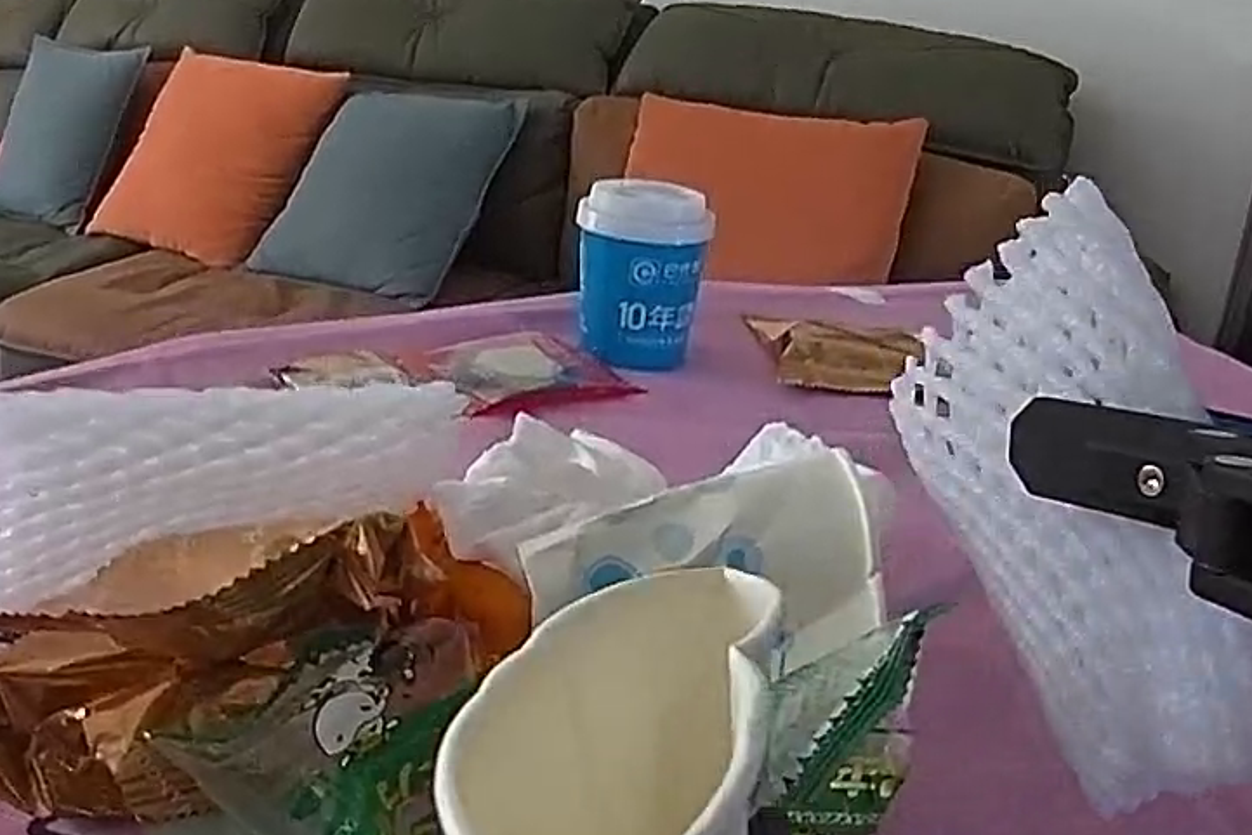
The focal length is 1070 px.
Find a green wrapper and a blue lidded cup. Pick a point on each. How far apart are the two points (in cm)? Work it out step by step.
Green wrapper: pixel (339, 775), depth ~ 15.7 cm
Blue lidded cup: pixel (641, 287), depth ~ 41.9 cm
Gap in the image plane ~ 15.5 cm
Depth gap = 41.9 - 15.7 = 26.2 cm
Distance = sqrt(gap in the image plane**2 + depth gap**2) = sqrt(15.5**2 + 26.2**2) = 30.4 cm
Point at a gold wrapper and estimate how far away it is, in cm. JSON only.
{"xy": [110, 688], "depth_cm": 16.9}
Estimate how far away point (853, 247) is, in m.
1.297
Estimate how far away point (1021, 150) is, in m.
1.374
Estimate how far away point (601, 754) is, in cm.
11.5
